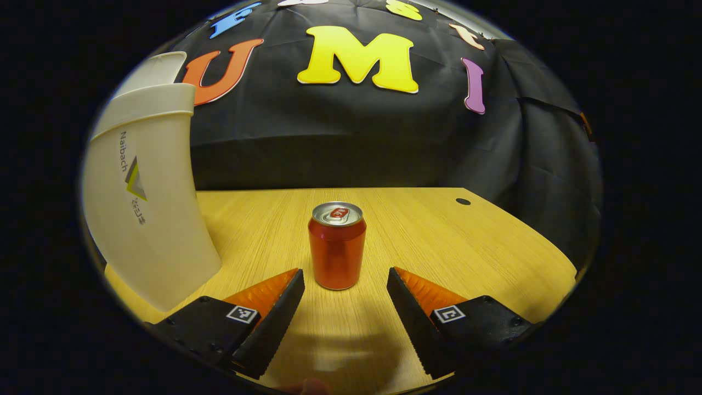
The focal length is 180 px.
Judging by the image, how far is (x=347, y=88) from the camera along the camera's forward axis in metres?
0.371

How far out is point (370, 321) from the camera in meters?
0.150

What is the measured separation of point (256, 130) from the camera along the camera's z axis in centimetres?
38.7

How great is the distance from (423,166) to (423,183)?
72 millimetres

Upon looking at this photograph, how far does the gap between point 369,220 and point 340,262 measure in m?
0.195

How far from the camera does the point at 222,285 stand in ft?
0.549

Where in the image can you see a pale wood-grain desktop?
(439, 241)

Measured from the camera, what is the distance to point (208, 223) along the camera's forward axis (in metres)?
0.300

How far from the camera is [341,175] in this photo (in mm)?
513

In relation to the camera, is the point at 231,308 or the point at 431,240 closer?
the point at 231,308

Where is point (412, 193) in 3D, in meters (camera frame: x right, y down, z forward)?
(0.191, -0.030, 0.515)

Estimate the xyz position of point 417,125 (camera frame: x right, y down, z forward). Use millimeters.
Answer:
(194, -253, 440)

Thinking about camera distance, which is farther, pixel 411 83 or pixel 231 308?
pixel 411 83

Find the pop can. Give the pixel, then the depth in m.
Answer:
(337, 252), 0.163 m

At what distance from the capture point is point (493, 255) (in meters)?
0.244

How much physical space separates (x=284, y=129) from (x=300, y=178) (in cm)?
16.6

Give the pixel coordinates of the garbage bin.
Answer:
(148,208)

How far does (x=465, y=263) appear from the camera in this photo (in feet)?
0.773

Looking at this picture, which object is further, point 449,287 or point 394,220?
point 394,220

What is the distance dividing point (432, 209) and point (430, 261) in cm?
21.8
